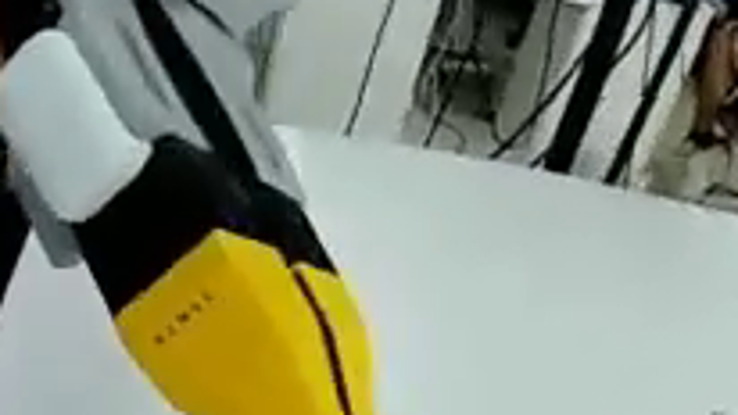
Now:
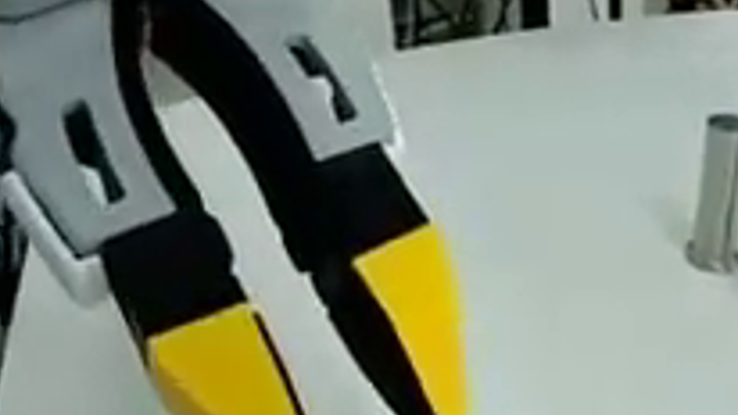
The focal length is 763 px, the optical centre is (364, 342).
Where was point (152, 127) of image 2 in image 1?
moved
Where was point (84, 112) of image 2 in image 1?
moved
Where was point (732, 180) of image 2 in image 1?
out of view
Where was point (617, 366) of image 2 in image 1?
out of view
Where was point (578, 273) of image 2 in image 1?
out of view
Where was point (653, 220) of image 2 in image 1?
out of view
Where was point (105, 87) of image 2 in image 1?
moved
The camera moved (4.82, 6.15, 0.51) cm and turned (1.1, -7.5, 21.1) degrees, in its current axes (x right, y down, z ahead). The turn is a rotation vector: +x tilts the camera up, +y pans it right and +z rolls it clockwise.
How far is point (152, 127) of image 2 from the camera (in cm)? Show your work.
Same point in image 1: it moved, so can't triangulate
Depth by eye: about 15.3 cm
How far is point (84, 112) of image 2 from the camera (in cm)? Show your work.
Same point in image 1: it moved, so can't triangulate
Depth by eye: about 14.5 cm
